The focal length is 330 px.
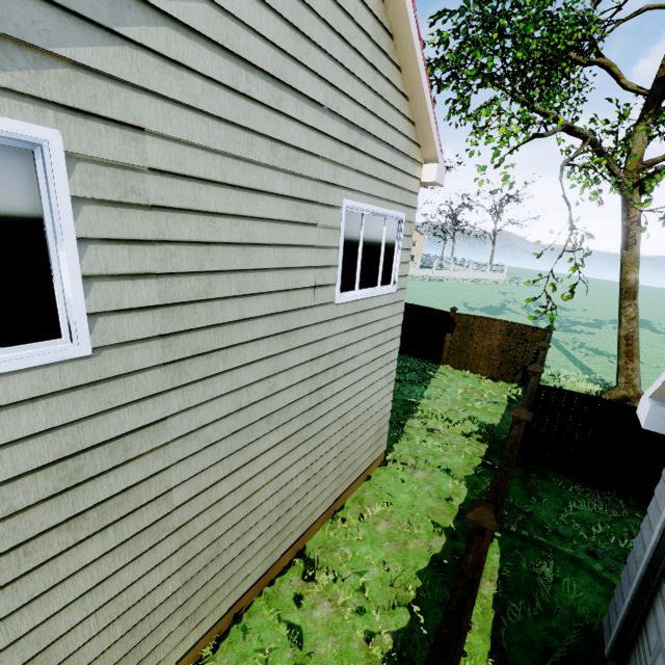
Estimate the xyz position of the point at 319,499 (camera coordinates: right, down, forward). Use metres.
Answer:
(-0.22, 2.81, 5.60)

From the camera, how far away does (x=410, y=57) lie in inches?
181

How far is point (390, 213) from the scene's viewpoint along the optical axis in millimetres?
5461

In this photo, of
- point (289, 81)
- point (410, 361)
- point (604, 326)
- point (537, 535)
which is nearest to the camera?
point (289, 81)

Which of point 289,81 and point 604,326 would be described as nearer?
point 289,81

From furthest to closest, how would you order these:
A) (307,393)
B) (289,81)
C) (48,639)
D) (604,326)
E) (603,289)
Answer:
(603,289)
(604,326)
(307,393)
(289,81)
(48,639)

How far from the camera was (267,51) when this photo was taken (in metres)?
2.97

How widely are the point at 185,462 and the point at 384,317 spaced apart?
4.09 metres

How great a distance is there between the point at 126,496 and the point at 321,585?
3.54 meters

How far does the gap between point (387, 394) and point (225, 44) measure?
6.07 metres

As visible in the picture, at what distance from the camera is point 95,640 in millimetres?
2842

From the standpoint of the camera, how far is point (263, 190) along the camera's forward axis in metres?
3.26

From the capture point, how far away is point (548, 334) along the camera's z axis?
11570 millimetres

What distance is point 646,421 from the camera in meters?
3.68

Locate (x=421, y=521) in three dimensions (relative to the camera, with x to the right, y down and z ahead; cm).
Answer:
(166, 352, 621)

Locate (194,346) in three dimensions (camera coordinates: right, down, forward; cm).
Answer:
(-125, 13, 301)

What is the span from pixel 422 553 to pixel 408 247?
5.37 m

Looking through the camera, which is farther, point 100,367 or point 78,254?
point 100,367

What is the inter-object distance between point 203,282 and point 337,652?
15.5 feet

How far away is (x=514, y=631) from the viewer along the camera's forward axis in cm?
452

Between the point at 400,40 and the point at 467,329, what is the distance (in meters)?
10.9

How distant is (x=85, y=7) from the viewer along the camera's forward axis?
6.36ft
